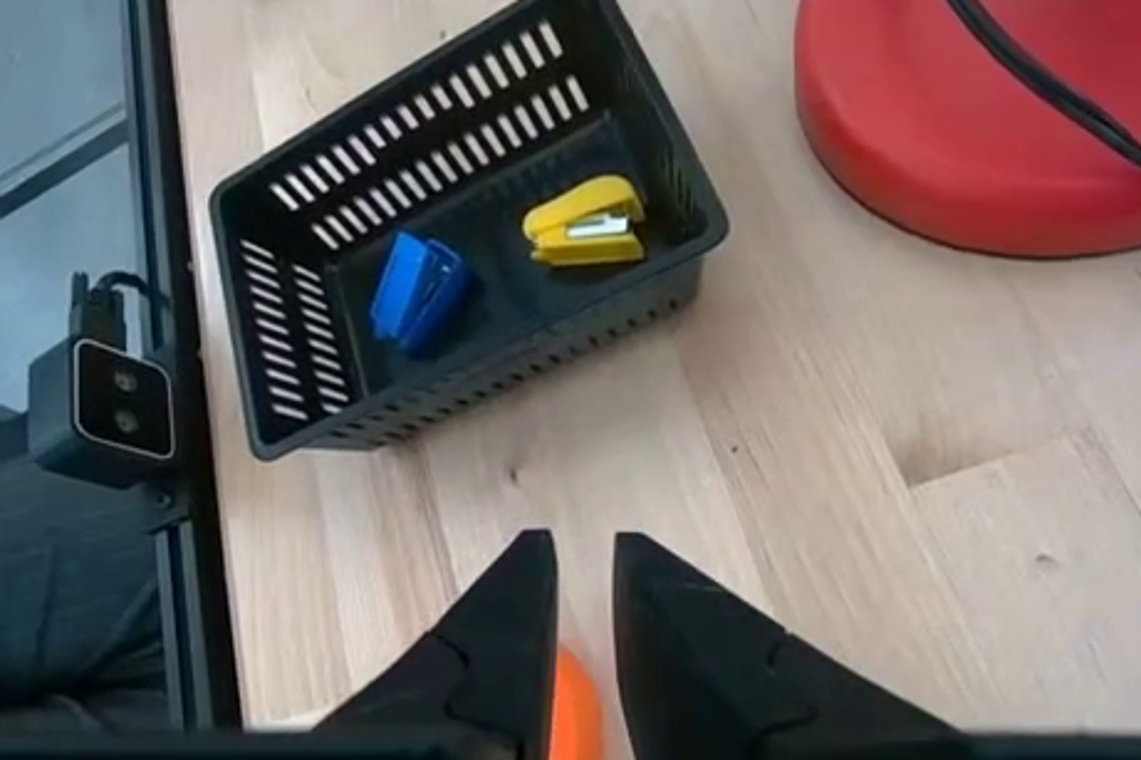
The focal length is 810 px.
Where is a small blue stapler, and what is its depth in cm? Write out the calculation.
Location: (424, 288)
Opposite edges: (394, 341), (442, 244)
Span in pixels = sqrt((442 - 394)**2 + (341 - 244)**2) = 108 px
Actual span ~ 3.8 cm
Distance from the camera = focal length * actual span / span in pixels = 810 * 3.8 / 108 = 28.5 cm
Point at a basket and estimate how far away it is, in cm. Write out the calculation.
Location: (295, 360)
Opposite edges: (234, 335), (677, 114)
Span in pixels = sqrt((677 - 234)**2 + (335 - 114)**2) = 495 px
Actual span ~ 15.6 cm
Distance from the camera = focal length * actual span / span in pixels = 810 * 15.6 / 495 = 25.5 cm
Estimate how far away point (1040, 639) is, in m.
0.20
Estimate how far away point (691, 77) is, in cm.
28.7
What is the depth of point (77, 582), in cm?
59.3
